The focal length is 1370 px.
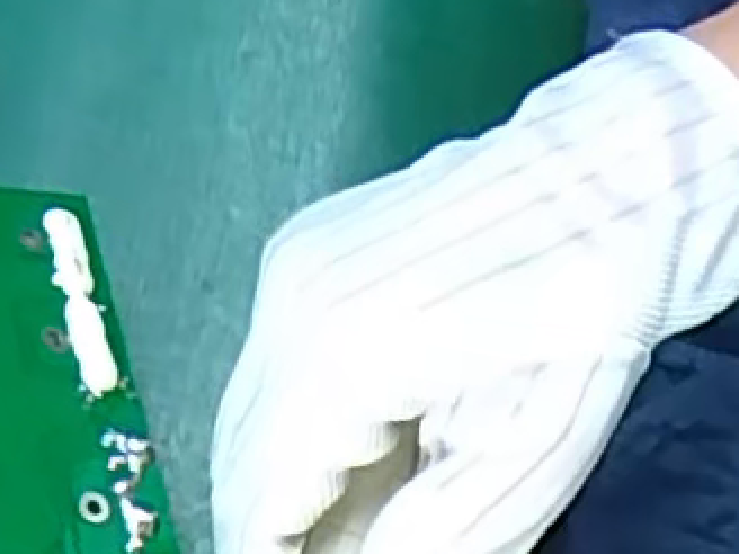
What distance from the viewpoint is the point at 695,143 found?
279 millimetres

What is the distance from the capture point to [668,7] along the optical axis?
1.890 ft

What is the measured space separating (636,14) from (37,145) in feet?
0.959

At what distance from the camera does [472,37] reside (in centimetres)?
41.2

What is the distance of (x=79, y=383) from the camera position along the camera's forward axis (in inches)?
11.53

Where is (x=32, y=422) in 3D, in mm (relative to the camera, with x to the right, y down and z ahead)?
(-69, 30, 281)

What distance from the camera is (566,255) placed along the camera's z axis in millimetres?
265

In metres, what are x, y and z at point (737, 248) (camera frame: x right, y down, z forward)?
(0.076, -0.006, 0.286)

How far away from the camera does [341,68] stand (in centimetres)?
39.7

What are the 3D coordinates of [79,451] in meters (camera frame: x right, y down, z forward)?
(-0.060, 0.036, 0.283)

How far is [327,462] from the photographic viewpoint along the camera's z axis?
26.1 centimetres

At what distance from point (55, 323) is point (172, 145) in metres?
0.099

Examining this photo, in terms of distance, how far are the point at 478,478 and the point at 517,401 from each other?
16 millimetres

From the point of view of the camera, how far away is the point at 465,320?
0.259 metres

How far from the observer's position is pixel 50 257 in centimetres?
30.7

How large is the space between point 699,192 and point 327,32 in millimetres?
159

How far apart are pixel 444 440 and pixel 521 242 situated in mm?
41
